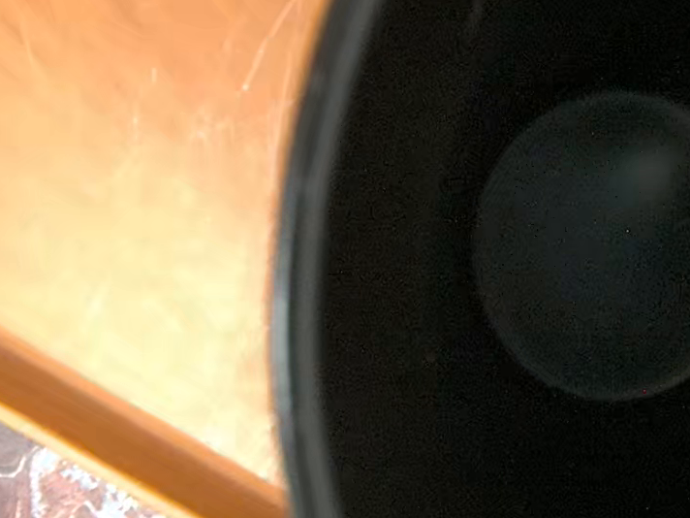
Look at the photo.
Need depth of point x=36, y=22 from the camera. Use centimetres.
Depth: 14.6cm.
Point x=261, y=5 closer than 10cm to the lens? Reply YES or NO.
NO
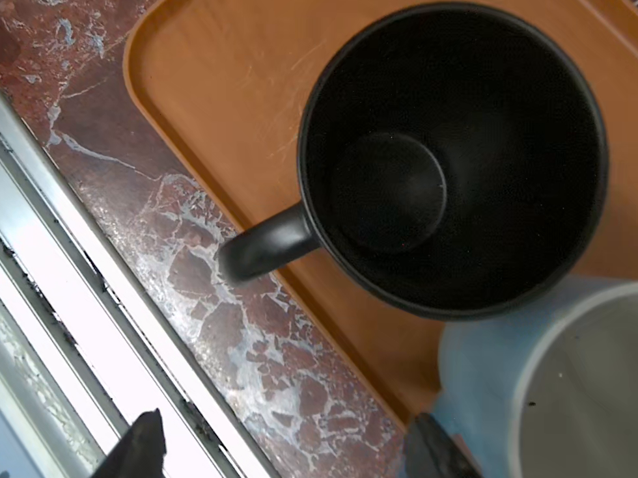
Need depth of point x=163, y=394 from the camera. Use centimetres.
Depth: 22.8cm.
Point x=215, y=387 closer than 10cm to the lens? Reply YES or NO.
NO
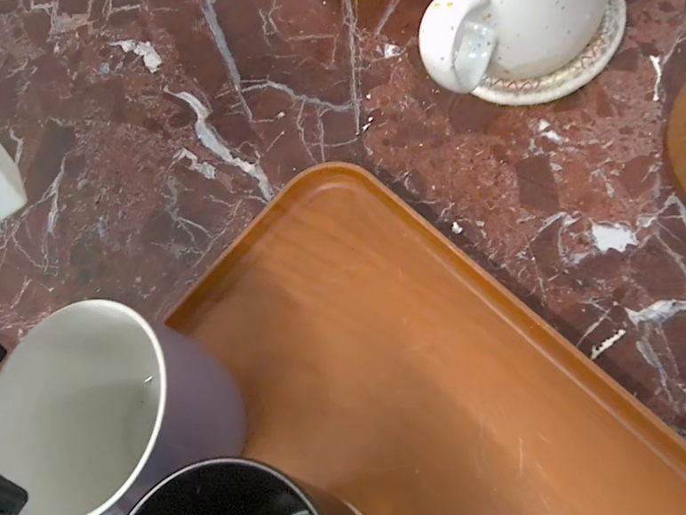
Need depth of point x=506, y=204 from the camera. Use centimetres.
Depth: 32.1cm.
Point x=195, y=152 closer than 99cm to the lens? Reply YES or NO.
YES
